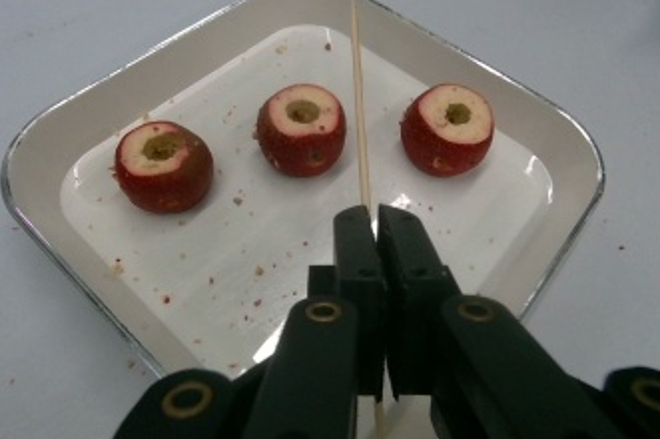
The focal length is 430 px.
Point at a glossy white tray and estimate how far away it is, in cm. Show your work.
Location: (194, 276)
Edge pixels: (29, 229), (563, 113)
Size in the image = √((563 - 29)² + (229 - 113)²) = 546 px
Actual size ≈ 17.4 cm
Distance = focal length × actual size / size in the image = 430 × 17.4 / 546 = 13.7 cm
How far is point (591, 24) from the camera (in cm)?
21.3
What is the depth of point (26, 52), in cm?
17.7
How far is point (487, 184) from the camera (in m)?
0.154
